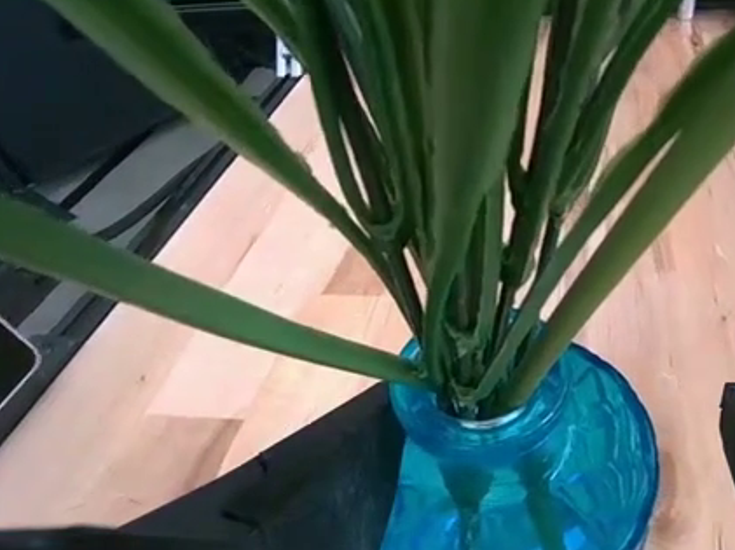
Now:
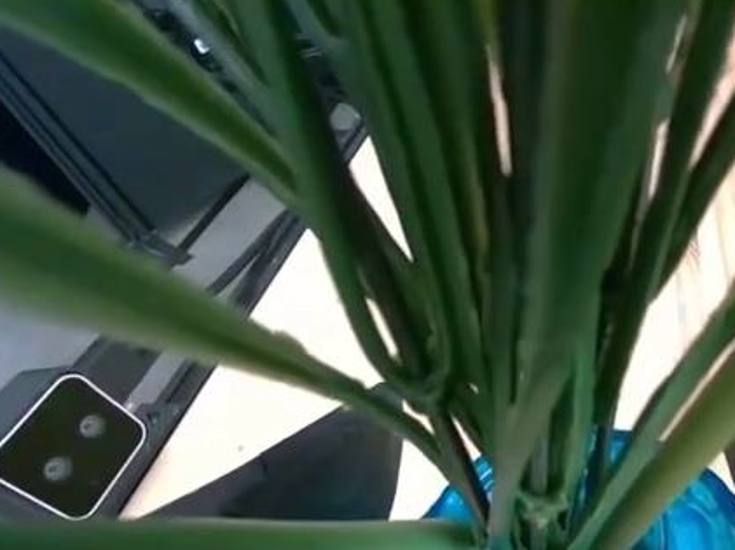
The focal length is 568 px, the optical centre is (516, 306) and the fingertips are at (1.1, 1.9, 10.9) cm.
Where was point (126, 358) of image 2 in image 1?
[22, 284]
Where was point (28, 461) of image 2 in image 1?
out of view
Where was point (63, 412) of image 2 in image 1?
out of view
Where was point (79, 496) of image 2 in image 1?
out of view
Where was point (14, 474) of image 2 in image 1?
out of view
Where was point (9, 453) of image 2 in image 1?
out of view
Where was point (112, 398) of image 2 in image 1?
[5, 322]
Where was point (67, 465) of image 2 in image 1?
out of view
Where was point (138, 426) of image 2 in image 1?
[32, 352]
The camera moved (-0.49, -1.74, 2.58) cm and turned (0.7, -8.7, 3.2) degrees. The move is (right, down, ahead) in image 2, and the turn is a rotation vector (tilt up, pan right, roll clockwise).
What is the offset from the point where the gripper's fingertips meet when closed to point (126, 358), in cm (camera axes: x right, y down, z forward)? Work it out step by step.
Same point in image 1: (22, 284)
Lens distortion: small
Without the rotation = (22, 284) rotated by (-0.7, 8.7, -3.2) degrees = (157, 315)
Parallax in y = 315 - 358 = -43 px
Pixels from centre = 315 - 306 = 9 px
Depth = (focal length × move down - pixels from centre × move ahead) / parallax = (568 × (-1.74) - 9 × 2.58) / (-43) = (-988.32 - 23.22) / (-43) = -1011.54 / (-43) = 23.5 cm
Right of the camera ≈ -16.4 cm
Down from the camera ≈ 2.2 cm
Offset = (right, down, depth) - fingertips = (-16.4, 2.2, 23.5) - (1.1, 1.9, 10.9) = (-17.5, 0.3, 12.6) cm
Between the fingers? no
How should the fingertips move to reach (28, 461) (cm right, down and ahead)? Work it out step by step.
Same point in image 1: out of view, so can't triangulate
Depth ≈ 19.4 cm
Right of the camera ≈ -17.0 cm
Down from the camera ≈ 5.4 cm
Offset = (right, down, depth) - fingertips = (-17.0, 5.4, 19.4) - (1.1, 1.9, 10.9) = (-18.1, 3.5, 8.5) cm
Between the fingers? no
